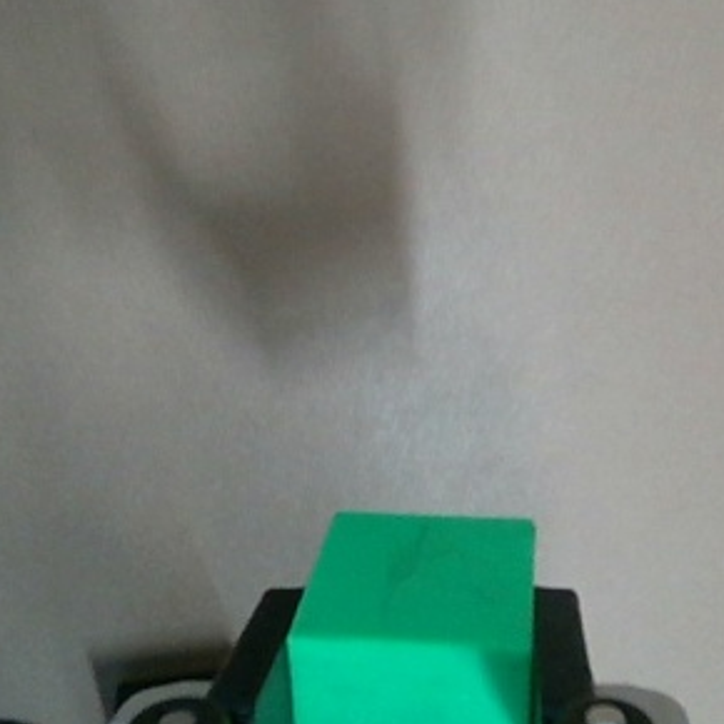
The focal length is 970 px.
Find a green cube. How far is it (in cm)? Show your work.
Location: (415, 672)
Edges: (292, 669), (529, 673)
Span in the image = sqrt((529 - 292)^2 + (673 - 669)^2) = 237 px
Real span: about 3.2 cm
Distance = focal length * real span / span in the image = 970 * 3.2 / 237 = 13.1 cm
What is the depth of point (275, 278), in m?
0.22
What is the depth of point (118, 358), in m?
0.22
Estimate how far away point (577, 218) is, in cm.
22.4
